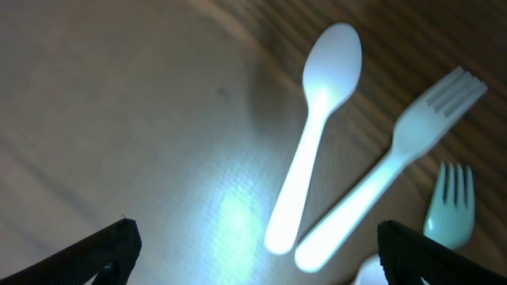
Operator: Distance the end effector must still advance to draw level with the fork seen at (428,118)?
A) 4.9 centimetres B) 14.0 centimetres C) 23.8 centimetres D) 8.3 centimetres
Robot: D)
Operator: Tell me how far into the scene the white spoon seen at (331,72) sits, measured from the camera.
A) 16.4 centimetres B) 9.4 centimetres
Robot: A)
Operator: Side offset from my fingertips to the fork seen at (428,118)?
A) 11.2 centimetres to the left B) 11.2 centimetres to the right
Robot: B)
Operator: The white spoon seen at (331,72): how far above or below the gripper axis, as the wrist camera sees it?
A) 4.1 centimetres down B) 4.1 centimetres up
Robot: B)
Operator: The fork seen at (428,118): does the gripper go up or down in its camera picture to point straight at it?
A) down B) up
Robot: B)
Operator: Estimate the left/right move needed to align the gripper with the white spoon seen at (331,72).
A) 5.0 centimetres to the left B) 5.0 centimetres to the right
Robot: B)
